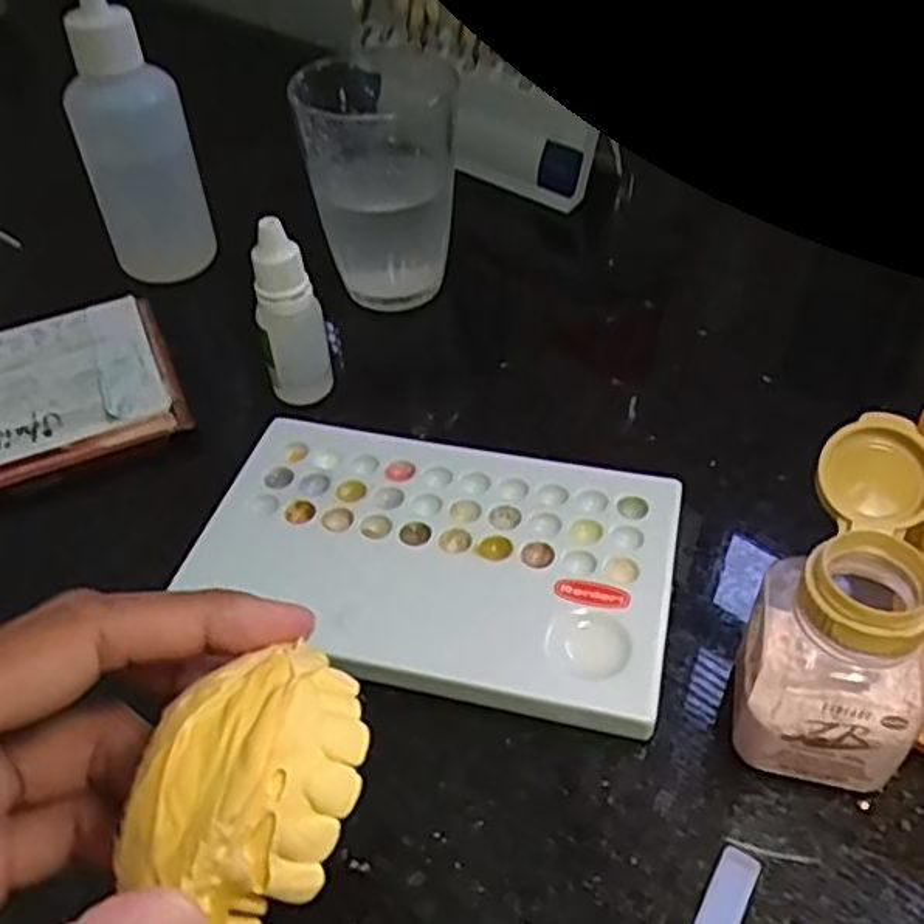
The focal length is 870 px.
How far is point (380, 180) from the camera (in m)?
0.345
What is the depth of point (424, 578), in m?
0.280
